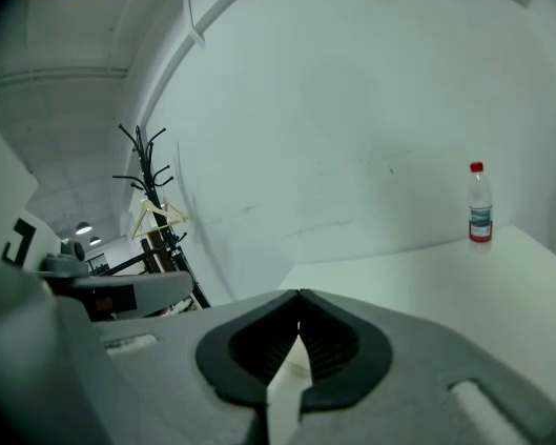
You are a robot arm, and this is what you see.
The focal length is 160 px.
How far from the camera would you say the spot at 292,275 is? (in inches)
The z-distance from the camera to the spot at 292,275 is 24.1 inches.

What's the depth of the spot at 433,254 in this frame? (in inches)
The spot at 433,254 appears at a camera distance of 13.2 inches.

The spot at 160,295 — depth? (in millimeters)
The spot at 160,295 sits 122 millimeters from the camera.

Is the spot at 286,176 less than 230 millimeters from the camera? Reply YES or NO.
NO

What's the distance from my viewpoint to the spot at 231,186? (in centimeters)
Relative to the camera, the spot at 231,186 sits at a depth of 75.1 centimeters.

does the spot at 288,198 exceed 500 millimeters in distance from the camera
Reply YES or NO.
YES

